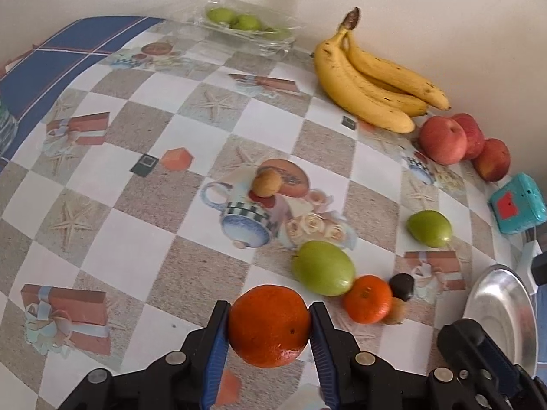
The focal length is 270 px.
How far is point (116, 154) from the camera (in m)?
0.223
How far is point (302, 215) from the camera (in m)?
0.239
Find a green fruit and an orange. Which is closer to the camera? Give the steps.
Green fruit: at (321, 266), depth ~ 18.7 cm
Orange: at (270, 317), depth ~ 9.5 cm
Depths: 9.5 < 18.7
Closer to the camera: orange
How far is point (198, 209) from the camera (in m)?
0.221
